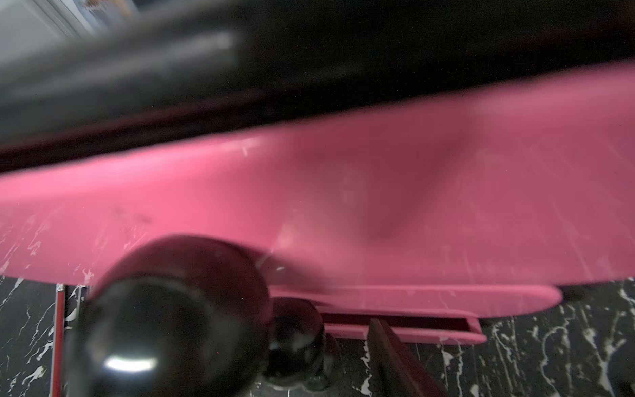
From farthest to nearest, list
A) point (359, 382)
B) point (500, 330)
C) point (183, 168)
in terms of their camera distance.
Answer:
point (500, 330) → point (359, 382) → point (183, 168)

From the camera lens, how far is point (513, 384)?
0.139 m

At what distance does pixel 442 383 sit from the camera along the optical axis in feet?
0.471

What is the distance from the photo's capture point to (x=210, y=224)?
0.053 metres

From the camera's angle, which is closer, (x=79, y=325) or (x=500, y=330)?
(x=79, y=325)

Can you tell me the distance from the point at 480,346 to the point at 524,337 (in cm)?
2.6

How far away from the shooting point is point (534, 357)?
144 millimetres

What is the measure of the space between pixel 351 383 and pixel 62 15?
75.8 cm

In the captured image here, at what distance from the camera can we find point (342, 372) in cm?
6.7

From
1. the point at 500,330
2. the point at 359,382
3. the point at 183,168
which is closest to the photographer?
the point at 183,168

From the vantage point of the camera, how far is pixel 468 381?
14.3cm

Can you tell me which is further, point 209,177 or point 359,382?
point 359,382

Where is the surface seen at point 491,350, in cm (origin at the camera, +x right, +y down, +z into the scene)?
(10.9, 8.9, 14.9)

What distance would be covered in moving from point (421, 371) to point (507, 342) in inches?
5.02

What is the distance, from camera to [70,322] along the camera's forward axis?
213 millimetres

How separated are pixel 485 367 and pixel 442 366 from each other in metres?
0.024

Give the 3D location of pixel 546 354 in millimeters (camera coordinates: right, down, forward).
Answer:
(138, 88, 144)

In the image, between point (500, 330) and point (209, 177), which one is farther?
point (500, 330)

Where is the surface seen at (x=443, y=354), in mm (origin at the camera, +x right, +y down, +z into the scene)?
(82, 94, 151)

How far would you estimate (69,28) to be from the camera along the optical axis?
44.7 cm

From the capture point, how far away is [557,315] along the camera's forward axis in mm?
152

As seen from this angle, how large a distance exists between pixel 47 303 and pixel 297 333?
33.2 cm

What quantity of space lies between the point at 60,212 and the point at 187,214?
0.100 ft
